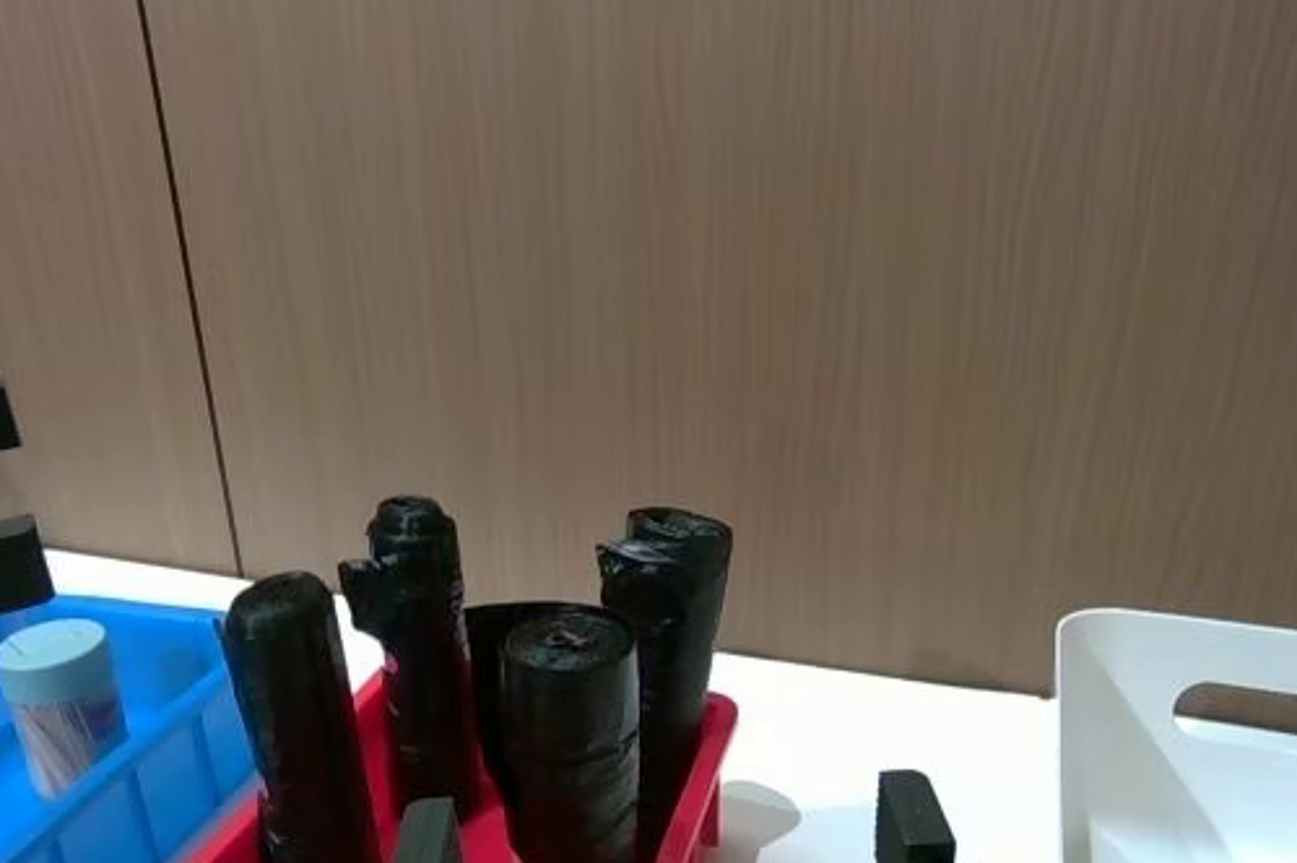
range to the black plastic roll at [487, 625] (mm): 360
